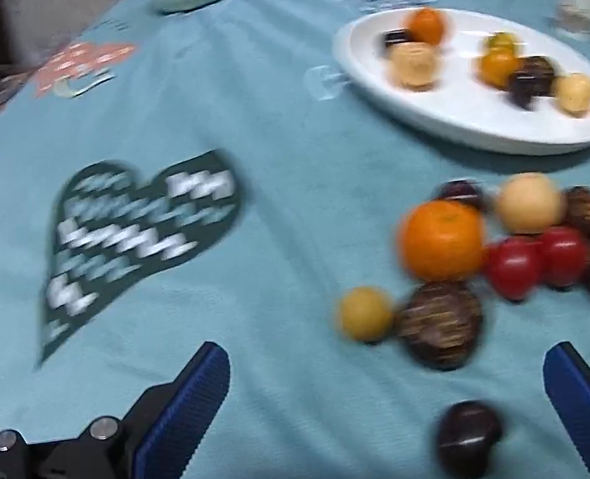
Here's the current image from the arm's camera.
Input: Give an estimate of the distance between point <104, 185> and the white plate located at <471, 130>. Answer in centimeters. Don't guess: give "None" if it isn't shown.
Output: 24.8 cm
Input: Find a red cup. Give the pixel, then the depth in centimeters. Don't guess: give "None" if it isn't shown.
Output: None
Input: Give a pixel on a dark round fruit, and its distance along the optical axis in centimeters. Don't guess: give "None" if it isn't shown.
Output: <468, 439>, 12.5 cm
